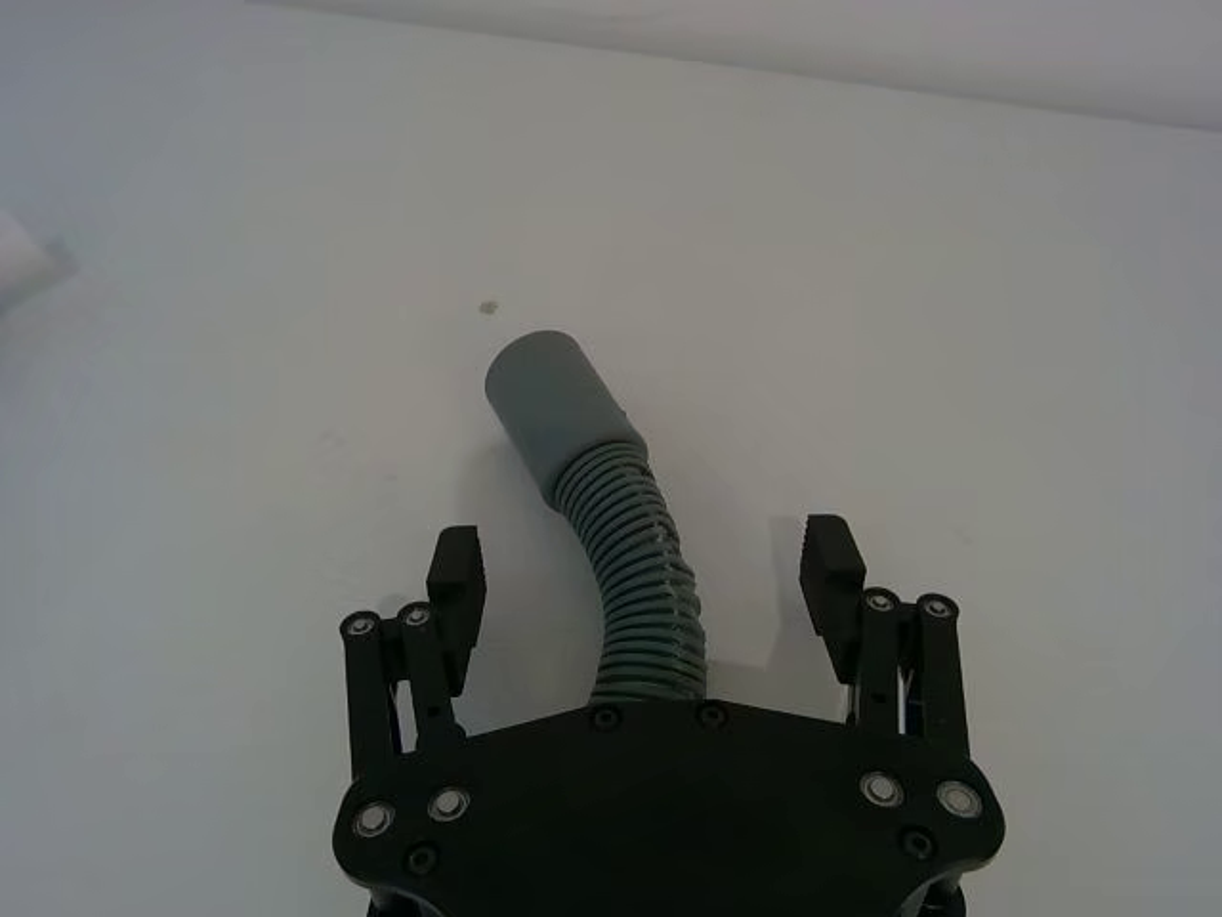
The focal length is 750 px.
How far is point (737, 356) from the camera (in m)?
0.209
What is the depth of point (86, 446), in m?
0.196
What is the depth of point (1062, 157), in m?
0.256
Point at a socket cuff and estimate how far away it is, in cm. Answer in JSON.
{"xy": [545, 390], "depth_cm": 17.1}
